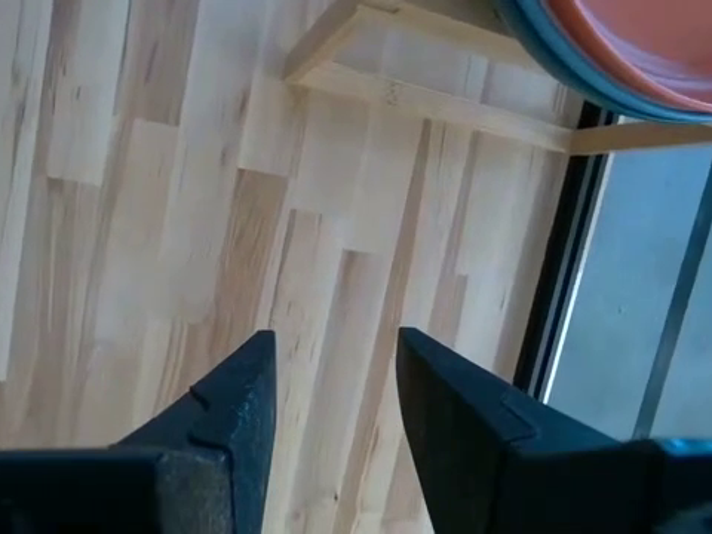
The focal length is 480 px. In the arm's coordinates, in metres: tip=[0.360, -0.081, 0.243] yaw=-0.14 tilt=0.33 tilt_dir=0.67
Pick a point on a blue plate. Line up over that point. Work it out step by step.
Blue plate: pixel (562, 60)
Going straight down, the gripper lands at: (230, 251)
Offset right in the image ≈ 0.094 m
Offset up in the image ≈ 0.083 m
Image right, in the arm's axes = (cos(yaw), sin(yaw)) = (cos(-0.14), sin(-0.14)) = (0.990, -0.140)
Image up, in the arm's axes = (-sin(yaw), cos(yaw)) = (0.140, 0.990)
Move = offset right × image right + offset up × image up = 0.094 × (0.990, -0.140) + 0.083 × (0.140, 0.990) = (0.105, 0.069) m
Goal = tip + move = (0.360, -0.081) + (0.105, 0.069) = (0.465, -0.012) m
Length of the move = √(0.105² + 0.069²) = 0.126 m
Lined up to begin with (within 0.02 m)? 0.126 ≥ 0.02, so no
